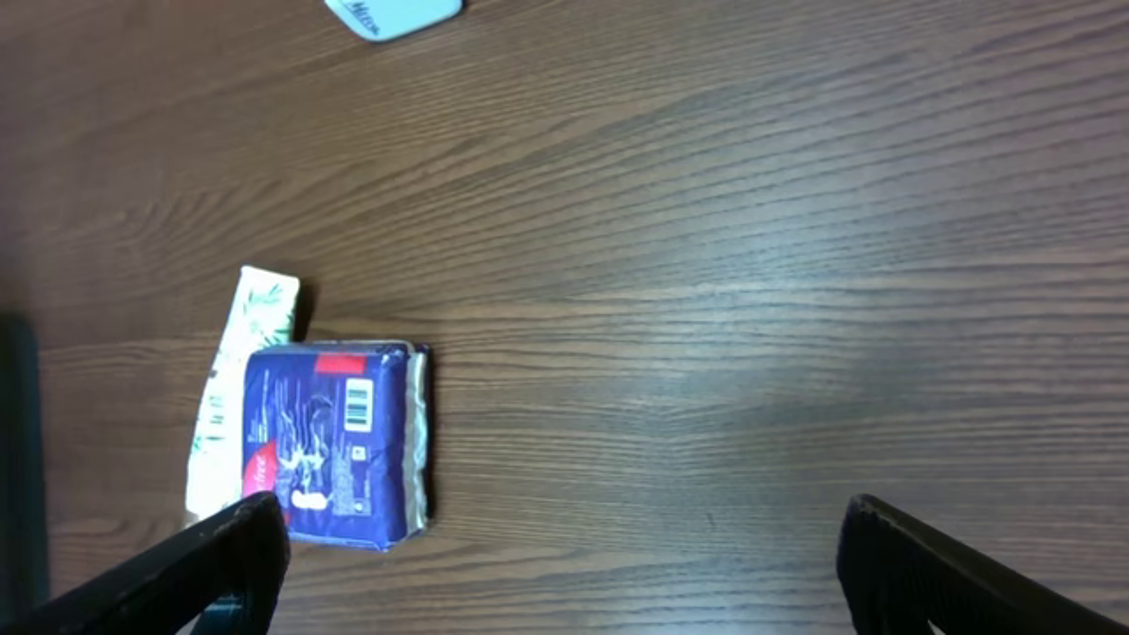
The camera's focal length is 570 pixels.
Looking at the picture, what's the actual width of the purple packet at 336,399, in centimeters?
Best guess: 13.1 cm.

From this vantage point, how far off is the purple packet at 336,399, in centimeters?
It's roughly 37.2 cm from the lens.

